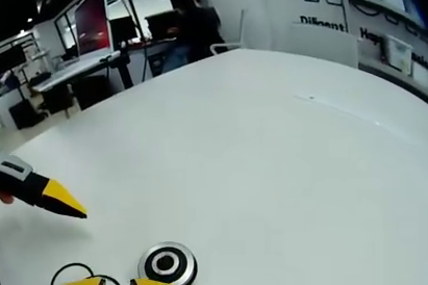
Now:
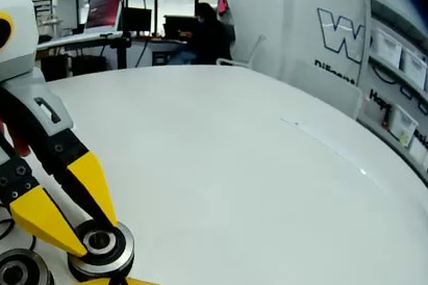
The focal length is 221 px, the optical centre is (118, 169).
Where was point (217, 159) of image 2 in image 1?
[254, 161]
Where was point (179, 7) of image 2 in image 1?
[156, 5]
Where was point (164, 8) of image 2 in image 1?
[142, 10]
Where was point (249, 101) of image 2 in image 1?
[259, 86]
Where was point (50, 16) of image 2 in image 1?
[36, 49]
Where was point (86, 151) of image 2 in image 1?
moved
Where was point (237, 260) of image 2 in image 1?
[297, 253]
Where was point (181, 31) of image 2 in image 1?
[168, 29]
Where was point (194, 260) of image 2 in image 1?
[262, 265]
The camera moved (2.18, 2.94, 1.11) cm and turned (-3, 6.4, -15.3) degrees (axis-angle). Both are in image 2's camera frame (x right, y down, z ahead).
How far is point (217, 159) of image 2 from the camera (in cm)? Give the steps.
Same point in image 1: (254, 161)
Lens distortion: too large to triangulate
Estimated depth ≈ 23.1 cm
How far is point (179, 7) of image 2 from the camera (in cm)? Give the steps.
Same point in image 1: (156, 5)
Lens distortion: too large to triangulate
Estimated depth ≈ 265.3 cm
